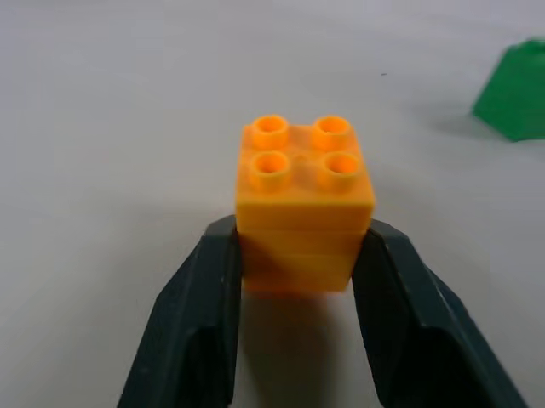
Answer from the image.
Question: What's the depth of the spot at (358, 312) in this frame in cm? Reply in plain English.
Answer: In this image, the depth of the spot at (358, 312) is roughly 8.6 cm.

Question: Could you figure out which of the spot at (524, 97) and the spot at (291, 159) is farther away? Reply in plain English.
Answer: Checking the spot at (524, 97) against the spot at (291, 159), the farther from the camera turns out to be the spot at (524, 97).

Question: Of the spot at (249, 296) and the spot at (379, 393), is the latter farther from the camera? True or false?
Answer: false

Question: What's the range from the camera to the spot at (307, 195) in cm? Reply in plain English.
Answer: The camera sees the spot at (307, 195) at a depth of 7.7 cm.

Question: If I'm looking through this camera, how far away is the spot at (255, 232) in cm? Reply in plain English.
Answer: Seen from the camera, the spot at (255, 232) lies at a depth of 8.3 cm.

